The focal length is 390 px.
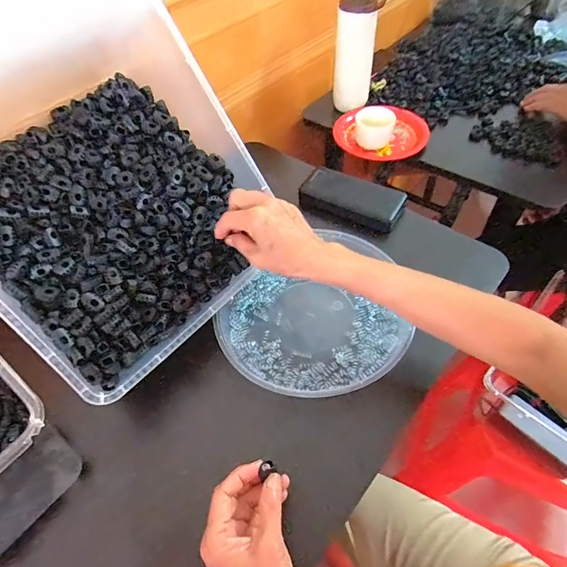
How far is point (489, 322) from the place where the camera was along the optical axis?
13.98 inches

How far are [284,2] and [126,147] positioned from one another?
0.465m

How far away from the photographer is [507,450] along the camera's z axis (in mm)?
652

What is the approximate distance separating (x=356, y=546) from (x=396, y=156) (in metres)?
0.611

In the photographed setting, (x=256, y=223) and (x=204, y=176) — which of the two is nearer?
(x=256, y=223)

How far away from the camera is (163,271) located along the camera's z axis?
17.26 inches

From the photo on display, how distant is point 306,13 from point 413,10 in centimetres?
41.8

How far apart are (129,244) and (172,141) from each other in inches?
5.55

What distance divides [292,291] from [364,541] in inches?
13.77

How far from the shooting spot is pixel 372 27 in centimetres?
67.7

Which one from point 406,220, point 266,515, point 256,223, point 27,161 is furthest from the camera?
point 406,220

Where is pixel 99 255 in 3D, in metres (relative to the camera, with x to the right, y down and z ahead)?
(-0.195, -0.030, 0.415)

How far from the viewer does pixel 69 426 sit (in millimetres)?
423

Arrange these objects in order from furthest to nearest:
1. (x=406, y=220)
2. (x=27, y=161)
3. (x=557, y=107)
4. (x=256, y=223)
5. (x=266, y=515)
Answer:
(x=557, y=107) → (x=406, y=220) → (x=27, y=161) → (x=256, y=223) → (x=266, y=515)

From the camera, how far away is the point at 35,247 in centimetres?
41.1

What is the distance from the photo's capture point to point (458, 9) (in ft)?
3.288

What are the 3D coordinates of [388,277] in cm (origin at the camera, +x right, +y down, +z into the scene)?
(10.3, -0.6, 38.6)

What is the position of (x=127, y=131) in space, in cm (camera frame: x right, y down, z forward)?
(-18.3, -17.8, 46.0)

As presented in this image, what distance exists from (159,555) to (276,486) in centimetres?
19.9

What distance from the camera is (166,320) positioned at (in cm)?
42.0

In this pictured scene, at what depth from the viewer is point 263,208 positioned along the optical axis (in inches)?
14.93

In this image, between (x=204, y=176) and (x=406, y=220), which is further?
(x=406, y=220)

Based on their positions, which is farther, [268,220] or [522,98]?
[522,98]
